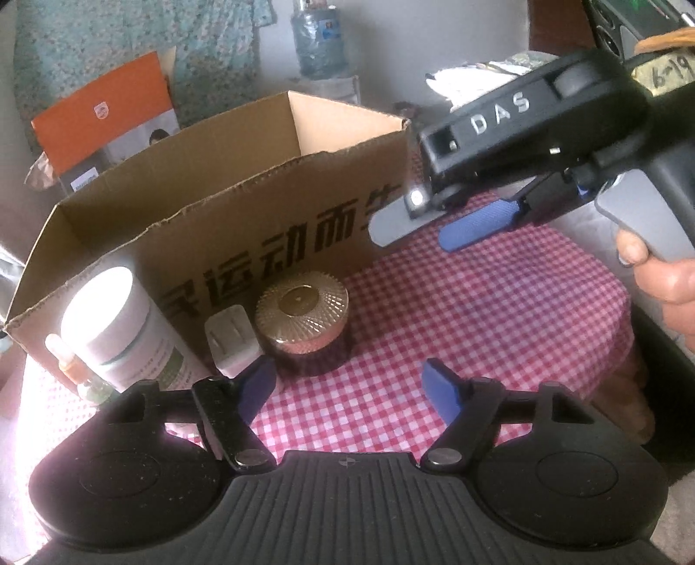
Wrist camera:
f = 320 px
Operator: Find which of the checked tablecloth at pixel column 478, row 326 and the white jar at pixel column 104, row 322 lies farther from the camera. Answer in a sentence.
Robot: Of the checked tablecloth at pixel column 478, row 326 and the white jar at pixel column 104, row 322, the one with the larger depth is the checked tablecloth.
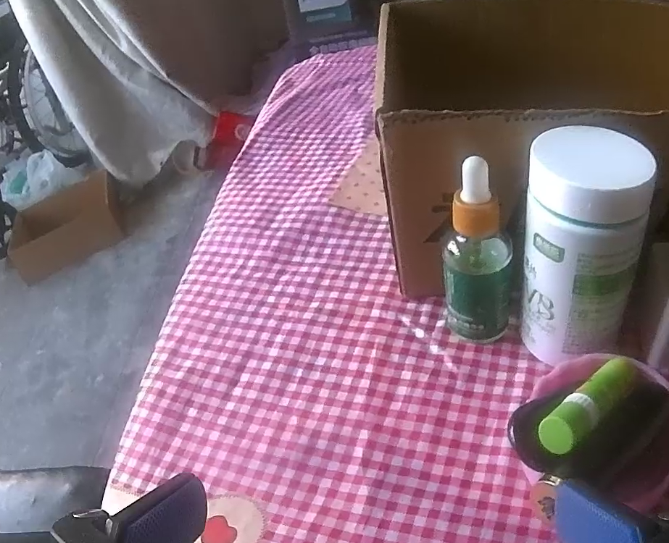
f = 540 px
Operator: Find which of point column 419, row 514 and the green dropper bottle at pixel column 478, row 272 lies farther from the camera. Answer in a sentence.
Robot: Of point column 419, row 514 and the green dropper bottle at pixel column 478, row 272, the one with the larger depth is the green dropper bottle at pixel column 478, row 272.
